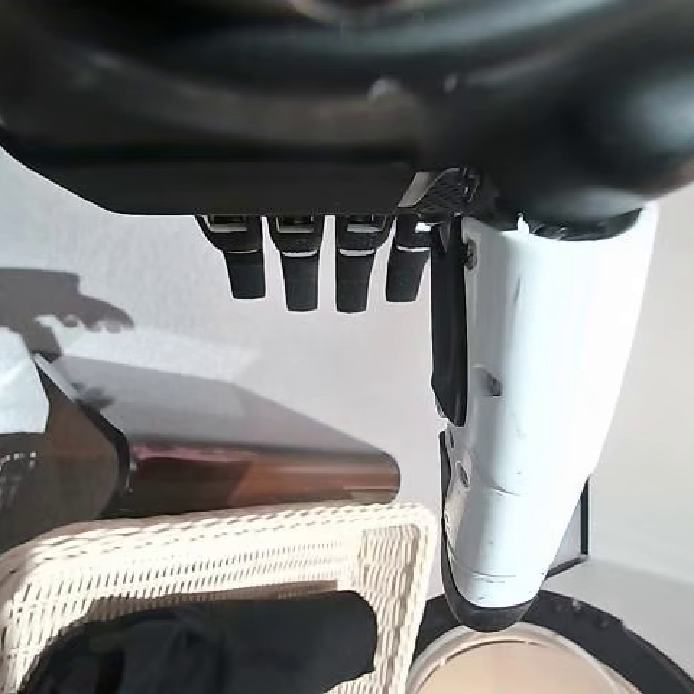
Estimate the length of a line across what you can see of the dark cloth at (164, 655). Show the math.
True size ≈ 22.8 cm
Edge pixels: (36, 666), (376, 639)
Size in the image = √((376 − 36)² + (666 − 639)²) = 341 px
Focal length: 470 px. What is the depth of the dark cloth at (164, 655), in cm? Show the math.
Distance = focal length × true size ÷ size in the image = 470 × 22.8 ÷ 341 = 31.4 cm
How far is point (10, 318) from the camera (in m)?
0.53
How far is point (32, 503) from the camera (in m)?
0.54
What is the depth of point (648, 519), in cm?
142.9
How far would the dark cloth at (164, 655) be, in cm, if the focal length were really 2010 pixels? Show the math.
Distance = focal length × true size ÷ size in the image = 2010 × 22.8 ÷ 341 = 134.4 cm
